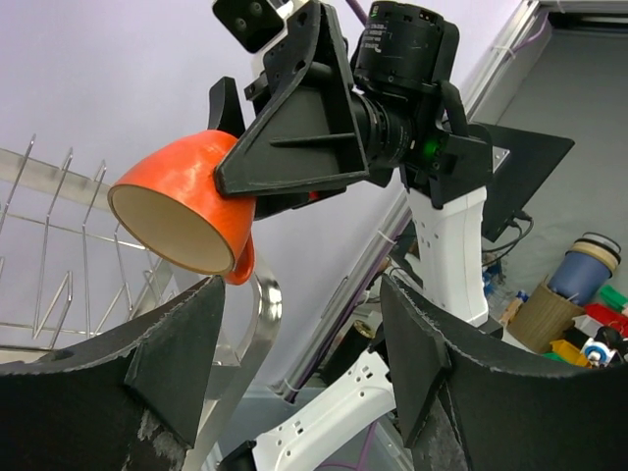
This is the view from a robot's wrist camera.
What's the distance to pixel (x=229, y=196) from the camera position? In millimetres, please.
163 millimetres
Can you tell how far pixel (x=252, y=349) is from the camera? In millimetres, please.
254 millimetres
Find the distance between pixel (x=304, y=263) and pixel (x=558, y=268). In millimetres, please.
2061 millimetres
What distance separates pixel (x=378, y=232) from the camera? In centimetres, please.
76.9 centimetres
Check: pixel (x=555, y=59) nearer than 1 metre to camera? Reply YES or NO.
NO
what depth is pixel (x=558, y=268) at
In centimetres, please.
221.0 centimetres
